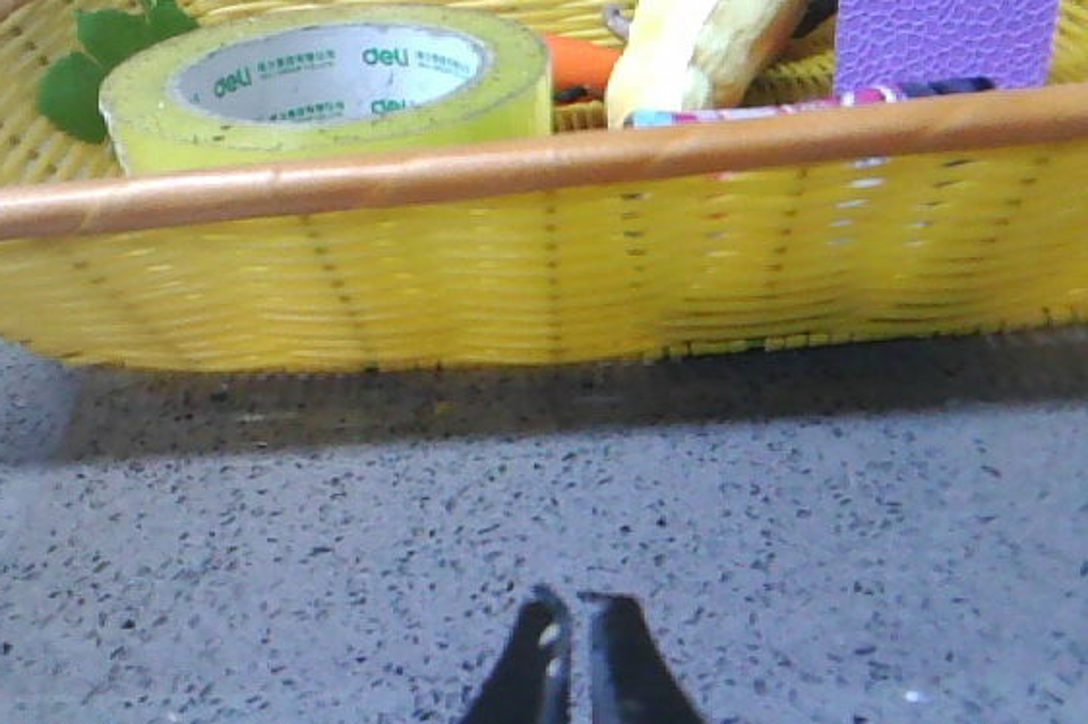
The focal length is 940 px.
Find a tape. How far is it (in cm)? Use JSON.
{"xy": [332, 84], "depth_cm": 28.4}
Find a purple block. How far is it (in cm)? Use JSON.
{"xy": [949, 22], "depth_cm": 27.6}
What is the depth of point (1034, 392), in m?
0.219
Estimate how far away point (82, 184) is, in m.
0.165
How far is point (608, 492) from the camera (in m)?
0.199
